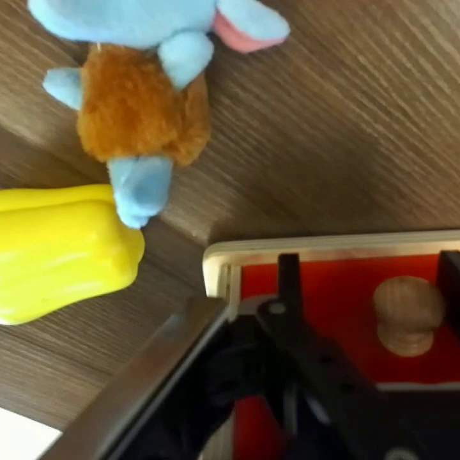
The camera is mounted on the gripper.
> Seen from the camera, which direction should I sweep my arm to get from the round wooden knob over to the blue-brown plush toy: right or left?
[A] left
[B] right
A
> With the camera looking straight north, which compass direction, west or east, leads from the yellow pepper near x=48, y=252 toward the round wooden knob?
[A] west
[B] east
B
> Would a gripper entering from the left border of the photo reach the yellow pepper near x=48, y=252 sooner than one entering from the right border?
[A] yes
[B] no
A
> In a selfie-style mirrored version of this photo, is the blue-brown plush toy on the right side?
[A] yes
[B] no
A
